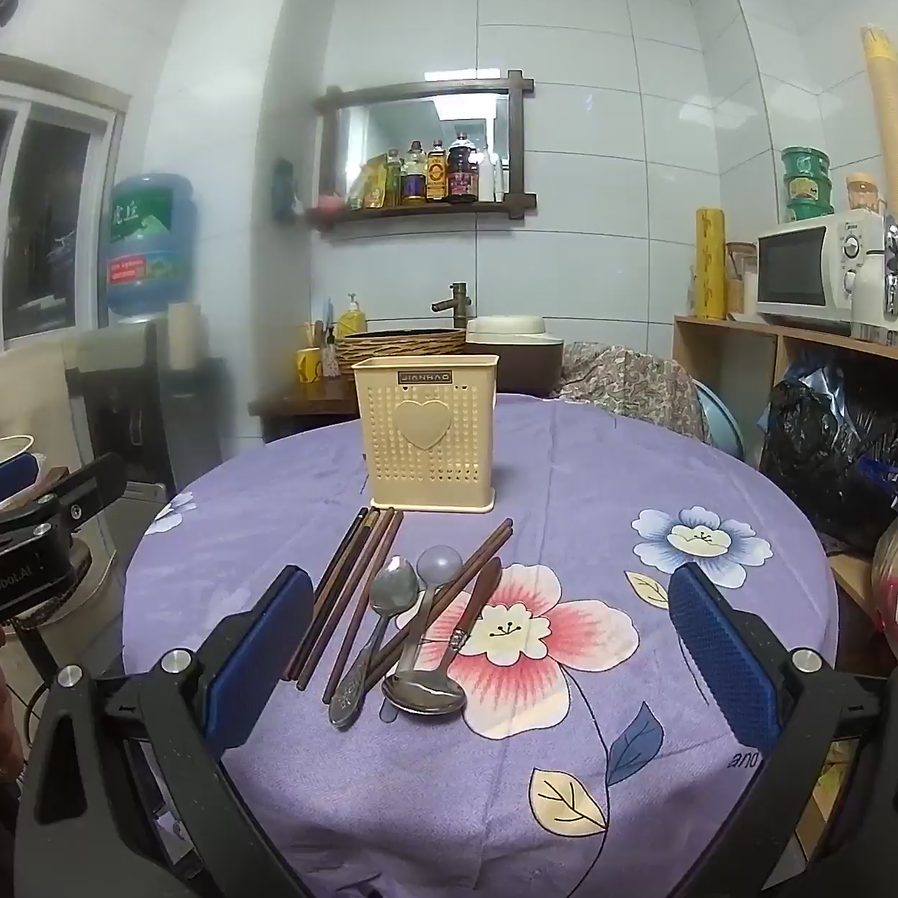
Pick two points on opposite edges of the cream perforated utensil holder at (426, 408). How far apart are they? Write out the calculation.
Physical size ≈ 12.9 cm
Edges: (362, 431), (492, 434)
Apparent size = √((492 - 362)² + (434 - 431)²) = 130 px
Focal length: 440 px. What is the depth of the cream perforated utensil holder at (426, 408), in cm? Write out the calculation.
Depth = focal length × physical size / apparent size = 440 × 12.9 / 130 = 43.7 cm
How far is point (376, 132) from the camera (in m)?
1.228
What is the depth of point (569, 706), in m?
0.212
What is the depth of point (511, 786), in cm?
16.2
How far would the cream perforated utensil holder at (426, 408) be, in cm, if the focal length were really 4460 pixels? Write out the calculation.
Depth = focal length × physical size / apparent size = 4460 × 12.9 / 130 = 442.6 cm
